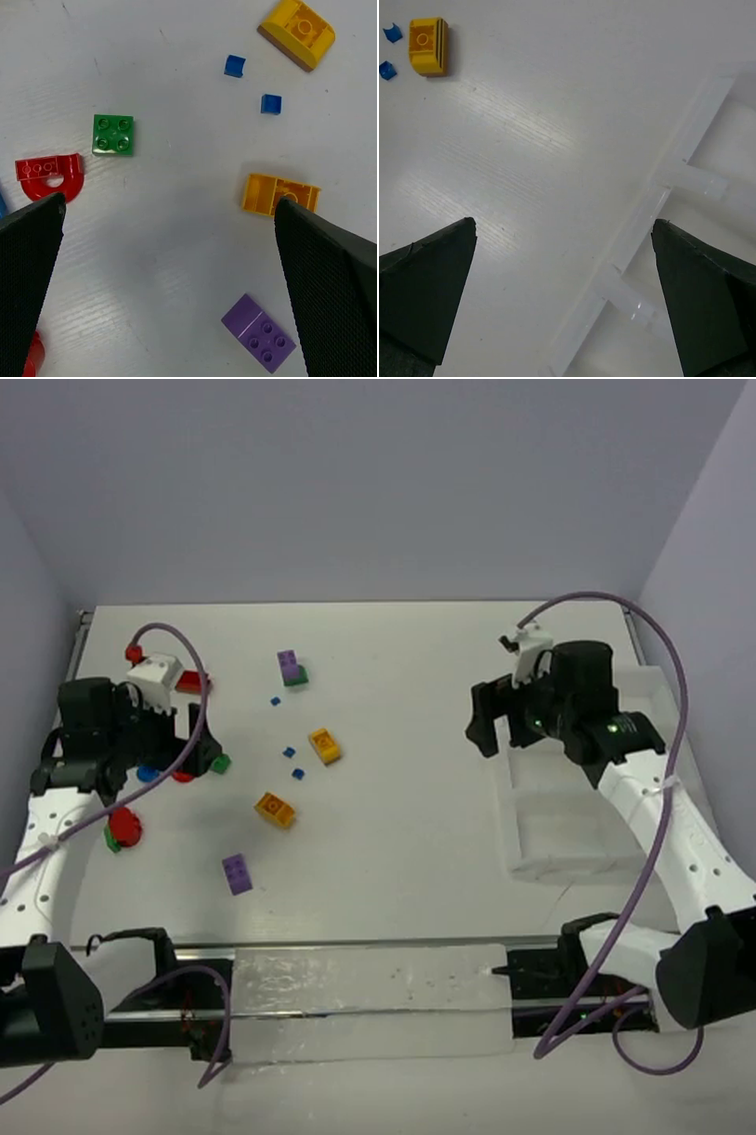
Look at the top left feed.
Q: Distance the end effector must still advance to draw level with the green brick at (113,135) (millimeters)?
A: 118 millimeters
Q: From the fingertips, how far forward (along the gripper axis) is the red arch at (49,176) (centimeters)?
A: 9.0 centimeters
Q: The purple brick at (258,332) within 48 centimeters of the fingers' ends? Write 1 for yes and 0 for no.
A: 1
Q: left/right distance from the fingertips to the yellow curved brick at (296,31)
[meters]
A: 0.102 meters right
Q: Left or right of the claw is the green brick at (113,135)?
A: left
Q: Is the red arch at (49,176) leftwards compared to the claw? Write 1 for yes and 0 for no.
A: 1
